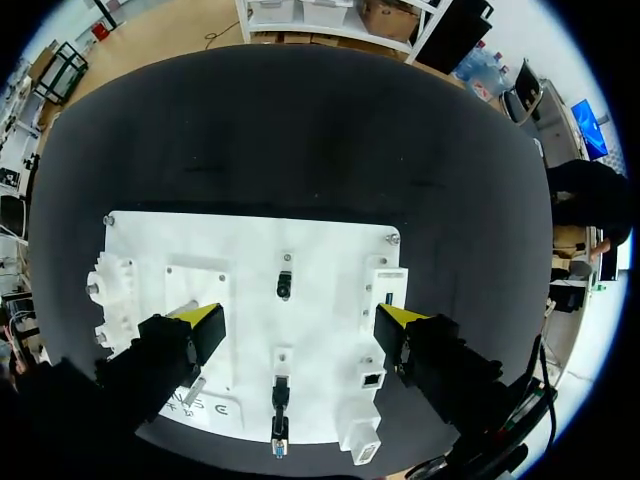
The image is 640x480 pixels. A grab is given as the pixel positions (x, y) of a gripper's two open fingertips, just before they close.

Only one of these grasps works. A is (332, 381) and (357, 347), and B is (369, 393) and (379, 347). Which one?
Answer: B

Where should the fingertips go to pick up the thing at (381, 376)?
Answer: [[344, 384], [391, 358]]

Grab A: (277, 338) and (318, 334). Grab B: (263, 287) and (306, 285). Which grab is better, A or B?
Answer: B

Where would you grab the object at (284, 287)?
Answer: [[263, 285], [305, 286]]

